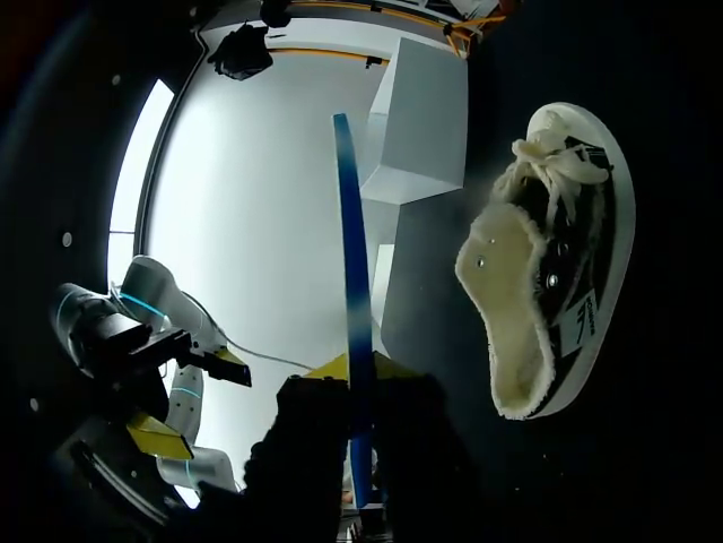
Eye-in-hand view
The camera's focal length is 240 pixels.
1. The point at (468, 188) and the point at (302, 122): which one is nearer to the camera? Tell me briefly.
Pretty sure it's the point at (468, 188).
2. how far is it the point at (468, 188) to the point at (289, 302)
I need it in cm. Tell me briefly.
Close to 137 centimeters.
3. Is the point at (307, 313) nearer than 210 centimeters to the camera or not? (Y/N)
Y.
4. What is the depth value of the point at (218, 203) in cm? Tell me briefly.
Estimated at 135 centimeters.
